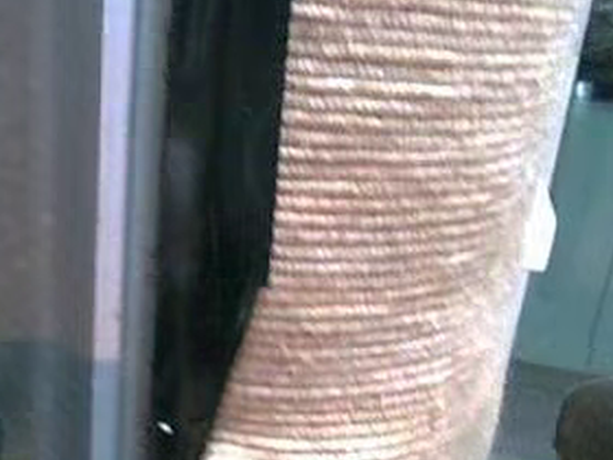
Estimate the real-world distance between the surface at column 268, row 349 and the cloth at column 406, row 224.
1.8cm
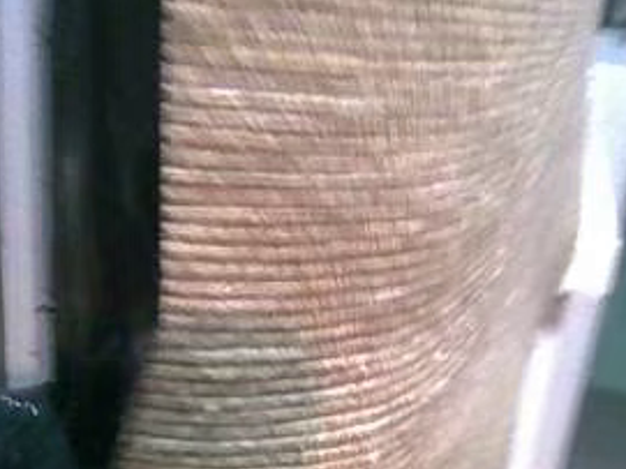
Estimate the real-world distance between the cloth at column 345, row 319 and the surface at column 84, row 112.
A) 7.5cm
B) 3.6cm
B) 3.6cm
